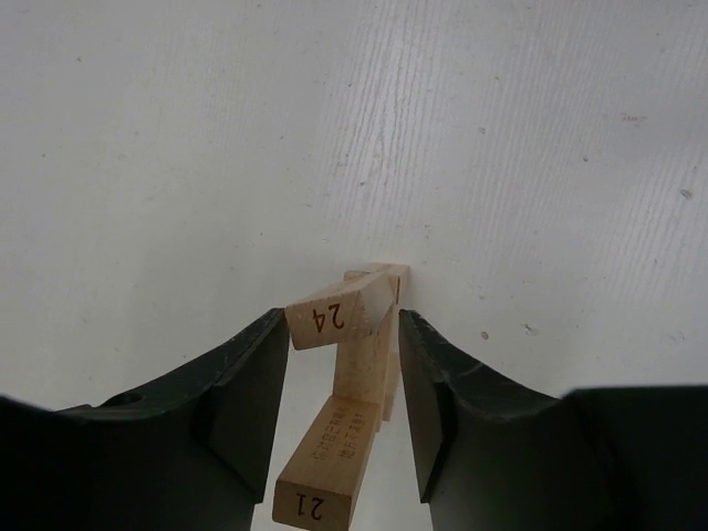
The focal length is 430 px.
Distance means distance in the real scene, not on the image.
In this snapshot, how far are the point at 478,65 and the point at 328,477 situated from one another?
0.246 m

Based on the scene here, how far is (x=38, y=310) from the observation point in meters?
0.335

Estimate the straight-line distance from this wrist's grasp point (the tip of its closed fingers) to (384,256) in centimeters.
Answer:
14.1

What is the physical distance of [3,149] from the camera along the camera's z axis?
328 mm

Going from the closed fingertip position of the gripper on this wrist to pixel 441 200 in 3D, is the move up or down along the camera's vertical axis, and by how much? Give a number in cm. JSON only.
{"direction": "up", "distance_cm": 6.1}

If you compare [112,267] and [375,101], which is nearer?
[375,101]

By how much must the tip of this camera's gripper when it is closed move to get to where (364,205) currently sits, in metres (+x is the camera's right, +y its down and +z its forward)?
(0.011, -0.060, 0.135)

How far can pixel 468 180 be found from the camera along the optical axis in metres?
0.272

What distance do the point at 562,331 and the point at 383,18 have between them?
22.8 cm

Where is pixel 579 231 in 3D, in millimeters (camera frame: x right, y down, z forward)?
(136, -24, 263)

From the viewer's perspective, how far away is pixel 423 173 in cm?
27.7

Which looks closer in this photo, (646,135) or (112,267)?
(646,135)

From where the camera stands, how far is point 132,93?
307 mm

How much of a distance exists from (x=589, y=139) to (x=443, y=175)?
8.8cm

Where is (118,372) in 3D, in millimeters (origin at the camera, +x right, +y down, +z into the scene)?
(-182, 77, 328)

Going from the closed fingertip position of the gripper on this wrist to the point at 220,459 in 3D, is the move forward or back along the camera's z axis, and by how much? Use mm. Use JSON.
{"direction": "back", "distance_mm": 67}

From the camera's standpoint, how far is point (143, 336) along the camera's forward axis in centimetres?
32.1

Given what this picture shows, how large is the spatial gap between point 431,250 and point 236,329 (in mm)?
148

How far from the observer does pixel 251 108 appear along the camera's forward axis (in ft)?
0.960

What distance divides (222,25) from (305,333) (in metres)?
0.258

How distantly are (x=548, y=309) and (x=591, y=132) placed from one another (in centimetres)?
11.0

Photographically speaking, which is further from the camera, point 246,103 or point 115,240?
point 115,240

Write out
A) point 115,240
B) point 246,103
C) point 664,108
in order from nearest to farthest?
point 664,108, point 246,103, point 115,240

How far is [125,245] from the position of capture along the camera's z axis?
1.042 feet

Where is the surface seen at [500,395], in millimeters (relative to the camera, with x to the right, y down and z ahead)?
(25, 21, 74)

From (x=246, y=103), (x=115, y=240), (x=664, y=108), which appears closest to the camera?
(x=664, y=108)

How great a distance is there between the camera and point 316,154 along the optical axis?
287 millimetres
